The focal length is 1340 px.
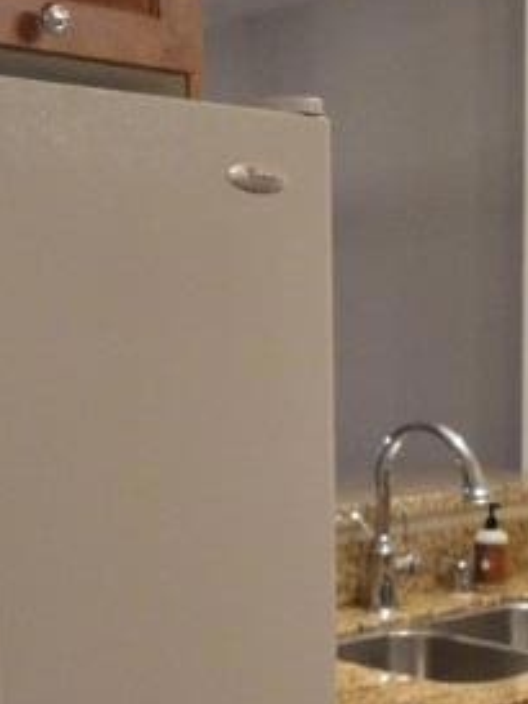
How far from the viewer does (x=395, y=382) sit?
154 inches

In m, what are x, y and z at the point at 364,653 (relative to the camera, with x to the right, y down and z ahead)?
(0.18, 0.55, 2.41)

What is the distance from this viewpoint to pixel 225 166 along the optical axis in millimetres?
1268

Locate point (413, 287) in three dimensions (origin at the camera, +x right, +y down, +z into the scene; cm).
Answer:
(42, -18, 386)

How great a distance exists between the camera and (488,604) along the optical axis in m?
2.63

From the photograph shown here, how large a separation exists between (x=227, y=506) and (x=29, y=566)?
233mm

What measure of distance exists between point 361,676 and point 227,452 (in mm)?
908

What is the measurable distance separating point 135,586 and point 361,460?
283cm

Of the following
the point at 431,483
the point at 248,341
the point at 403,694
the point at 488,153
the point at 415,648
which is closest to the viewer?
the point at 248,341

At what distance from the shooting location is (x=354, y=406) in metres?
4.10

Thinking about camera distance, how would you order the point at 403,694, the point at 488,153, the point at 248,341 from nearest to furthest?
the point at 248,341, the point at 403,694, the point at 488,153

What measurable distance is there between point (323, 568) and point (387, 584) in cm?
119

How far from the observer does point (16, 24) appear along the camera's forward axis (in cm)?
127

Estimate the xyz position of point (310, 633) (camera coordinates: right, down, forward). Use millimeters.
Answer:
(48, 284, 1344)

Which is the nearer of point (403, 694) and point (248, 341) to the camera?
point (248, 341)

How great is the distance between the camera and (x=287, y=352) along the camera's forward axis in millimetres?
1327

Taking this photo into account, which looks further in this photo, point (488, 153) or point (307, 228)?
point (488, 153)

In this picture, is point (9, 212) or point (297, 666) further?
point (297, 666)

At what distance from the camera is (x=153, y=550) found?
1192mm

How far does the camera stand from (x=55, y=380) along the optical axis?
1.12 meters

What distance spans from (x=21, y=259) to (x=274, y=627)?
46 cm

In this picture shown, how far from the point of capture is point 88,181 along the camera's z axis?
45.2 inches

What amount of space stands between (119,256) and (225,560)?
0.30 metres
